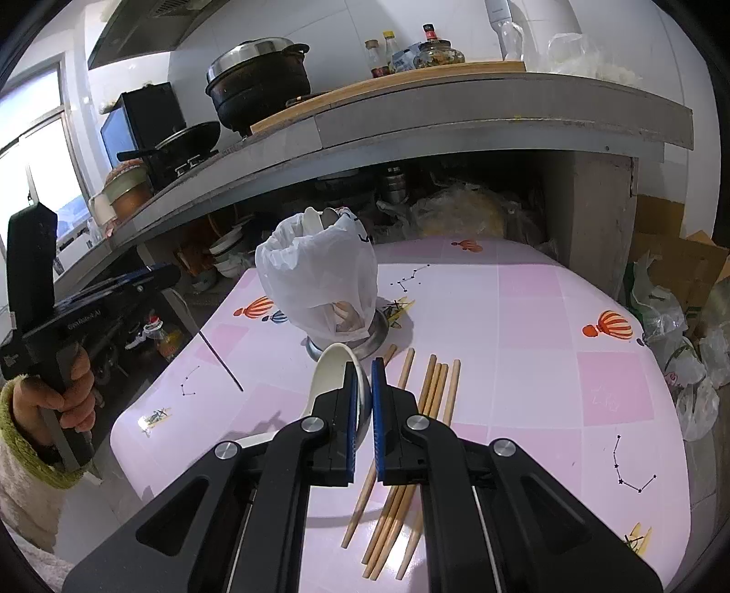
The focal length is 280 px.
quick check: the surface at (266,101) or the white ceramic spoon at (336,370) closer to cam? the white ceramic spoon at (336,370)
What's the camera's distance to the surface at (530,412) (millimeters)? about 224 millimeters
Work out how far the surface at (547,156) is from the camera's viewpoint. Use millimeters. about 426 millimeters
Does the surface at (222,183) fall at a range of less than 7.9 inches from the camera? no
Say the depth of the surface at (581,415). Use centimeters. about 19.6 centimeters
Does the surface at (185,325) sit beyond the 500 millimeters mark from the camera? yes
